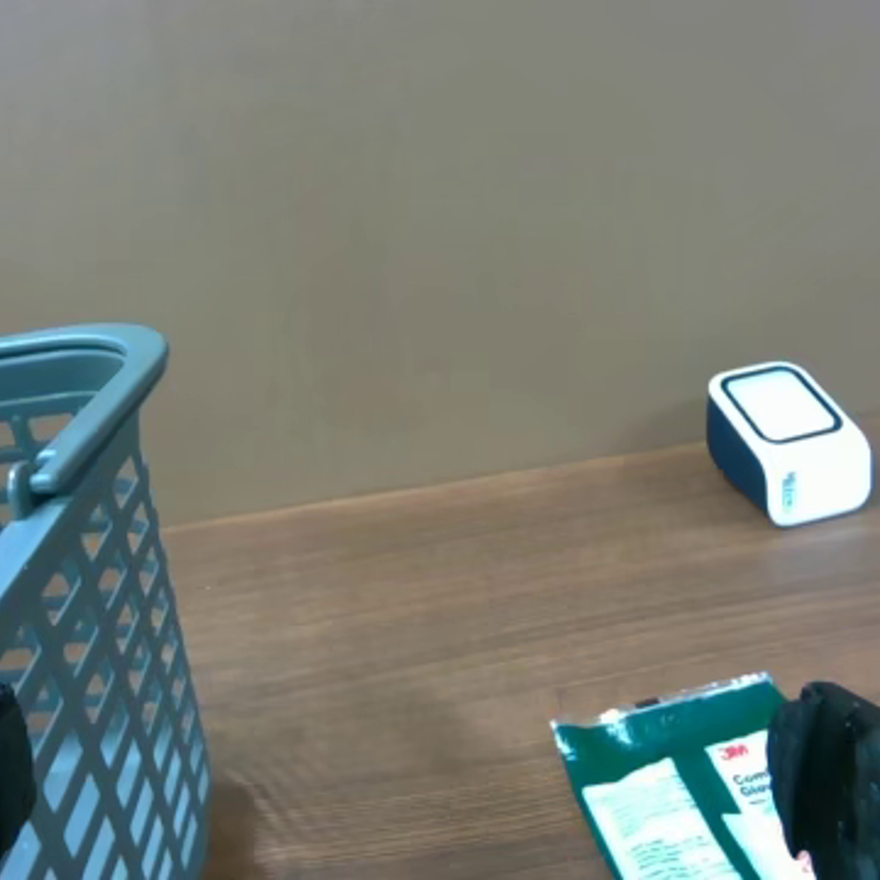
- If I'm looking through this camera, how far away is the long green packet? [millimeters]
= 429
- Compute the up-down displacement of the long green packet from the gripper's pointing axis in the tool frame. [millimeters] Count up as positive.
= -272
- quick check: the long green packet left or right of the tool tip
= right
